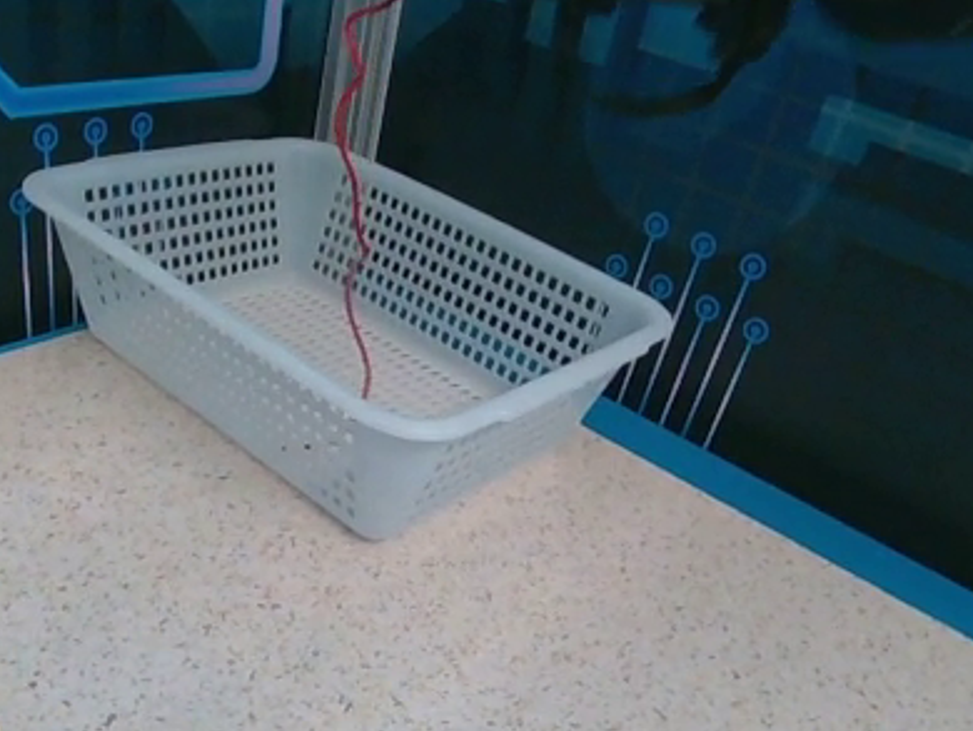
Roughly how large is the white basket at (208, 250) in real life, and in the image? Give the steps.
Actual span: about 36.2 cm
Edge pixels: (27, 177), (554, 440)
Apparent span = sqrt((554 - 27)^2 + (440 - 177)^2) = 589 px
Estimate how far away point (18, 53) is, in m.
0.563
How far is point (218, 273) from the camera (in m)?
0.724
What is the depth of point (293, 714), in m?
0.426
